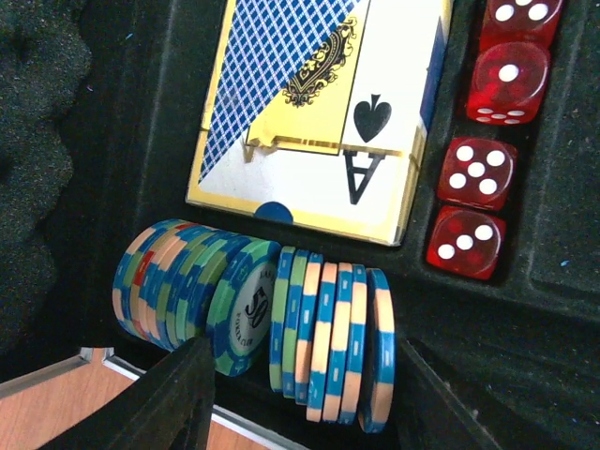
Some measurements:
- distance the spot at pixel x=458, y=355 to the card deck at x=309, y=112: 7.8 cm.
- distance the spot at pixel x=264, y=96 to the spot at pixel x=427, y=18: 4.5 cm.
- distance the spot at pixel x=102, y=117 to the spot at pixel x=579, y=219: 13.7 cm.
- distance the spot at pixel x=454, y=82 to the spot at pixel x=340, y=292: 6.3 cm.
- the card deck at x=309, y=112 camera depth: 9.7 cm.
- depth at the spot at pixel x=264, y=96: 10.3 cm.
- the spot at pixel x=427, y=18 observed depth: 8.7 cm.
